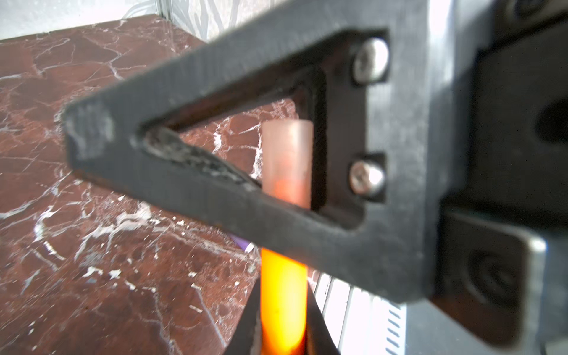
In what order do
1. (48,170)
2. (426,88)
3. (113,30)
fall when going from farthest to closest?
(113,30) > (48,170) > (426,88)

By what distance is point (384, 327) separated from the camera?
0.067 m

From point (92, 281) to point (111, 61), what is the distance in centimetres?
43.0

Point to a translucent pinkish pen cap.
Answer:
(287, 157)

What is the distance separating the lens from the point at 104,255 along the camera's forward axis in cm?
23.3

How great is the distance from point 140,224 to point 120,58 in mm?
394

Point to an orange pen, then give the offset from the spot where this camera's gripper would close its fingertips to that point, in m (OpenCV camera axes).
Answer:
(283,295), offset (0.001, -0.017, -0.034)

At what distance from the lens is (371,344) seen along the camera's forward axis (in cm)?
7.9

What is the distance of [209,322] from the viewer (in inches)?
8.77

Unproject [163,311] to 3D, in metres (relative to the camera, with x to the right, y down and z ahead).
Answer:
(-0.131, 0.138, 0.218)

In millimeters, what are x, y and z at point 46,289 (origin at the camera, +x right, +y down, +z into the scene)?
(-242, 108, 204)

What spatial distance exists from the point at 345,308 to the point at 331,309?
2.0 cm

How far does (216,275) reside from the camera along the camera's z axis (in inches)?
9.89

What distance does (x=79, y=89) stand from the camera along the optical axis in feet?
1.190

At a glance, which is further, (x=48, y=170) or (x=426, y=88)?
(x=48, y=170)

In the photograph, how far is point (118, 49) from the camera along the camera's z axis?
459mm

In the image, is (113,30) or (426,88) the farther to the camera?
(113,30)

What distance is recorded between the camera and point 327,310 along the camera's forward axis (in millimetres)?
262

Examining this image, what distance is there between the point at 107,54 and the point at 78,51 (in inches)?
1.95
